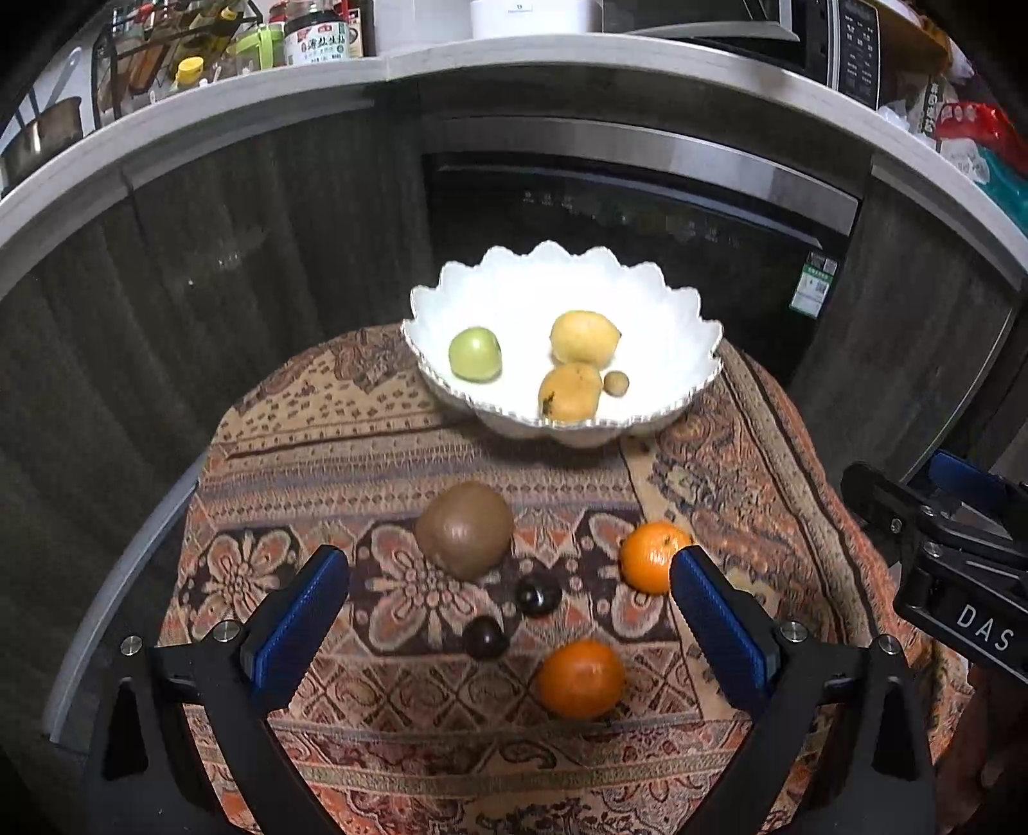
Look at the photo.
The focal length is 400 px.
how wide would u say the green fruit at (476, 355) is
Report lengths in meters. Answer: It measures about 0.046 m.
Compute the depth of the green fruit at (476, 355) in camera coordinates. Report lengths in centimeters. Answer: Roughly 33.0 cm.
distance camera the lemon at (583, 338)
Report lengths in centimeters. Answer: Around 33.3 cm.
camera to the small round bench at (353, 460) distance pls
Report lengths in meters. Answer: It's 0.308 m away.
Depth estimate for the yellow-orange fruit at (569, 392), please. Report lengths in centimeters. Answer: Somewhere near 29.6 cm.
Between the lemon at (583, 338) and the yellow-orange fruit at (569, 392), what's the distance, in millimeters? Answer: I get 68 mm.
